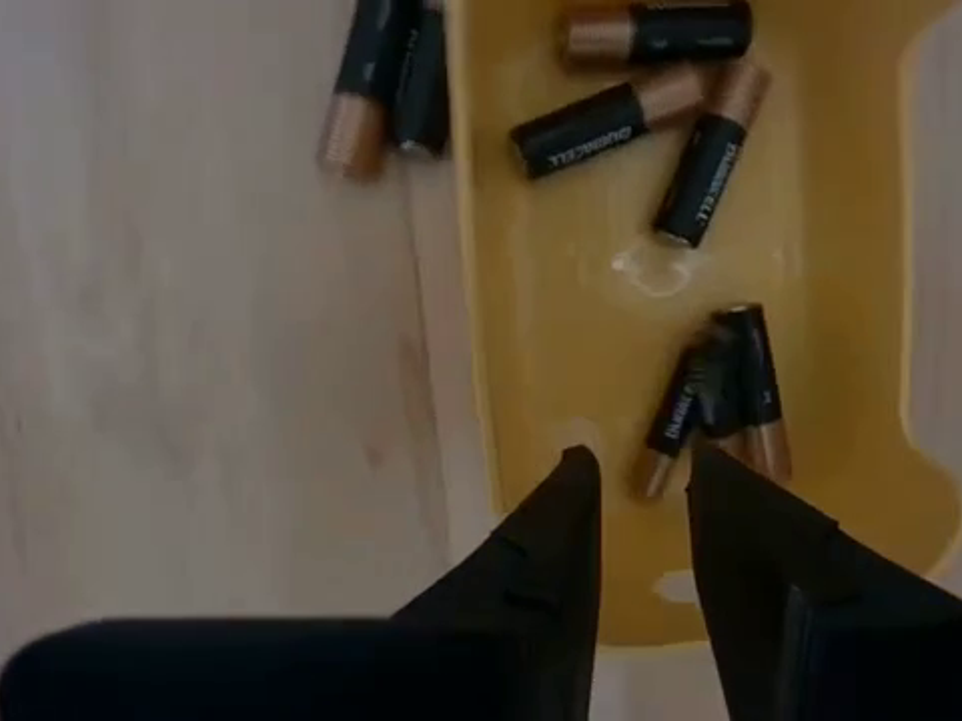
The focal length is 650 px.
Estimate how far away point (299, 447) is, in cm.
16.9
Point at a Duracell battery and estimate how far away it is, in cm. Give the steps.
Pixel: (604, 121)
Endpoints: (517, 157), (704, 79)
Span in pixels = √((704 − 517)² + (157 − 79)²) = 203 px
Physical span ≈ 5.4 cm
Depth = focal length × physical span ÷ span in pixels = 650 × 5.4 ÷ 203 = 17.3 cm
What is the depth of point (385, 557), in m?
0.177
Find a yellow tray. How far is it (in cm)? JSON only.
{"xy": [592, 299], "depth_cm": 17.7}
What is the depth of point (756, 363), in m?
0.177
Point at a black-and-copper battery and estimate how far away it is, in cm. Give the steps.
Pixel: (351, 157)
Endpoints: (337, 79), (396, 92)
Span in pixels = √((396 − 337)² + (92 − 79)²) = 60 px
Physical span ≈ 1.3 cm
Depth = focal length × physical span ÷ span in pixels = 650 × 1.3 ÷ 60 = 14.1 cm
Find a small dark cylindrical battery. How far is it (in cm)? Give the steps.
Pixel: (712, 153)
Endpoints: (673, 241), (751, 63)
Span in pixels = √((751 − 673)² + (241 − 63)²) = 194 px
Physical span ≈ 5.0 cm
Depth = focal length × physical span ÷ span in pixels = 650 × 5.0 ÷ 194 = 16.8 cm
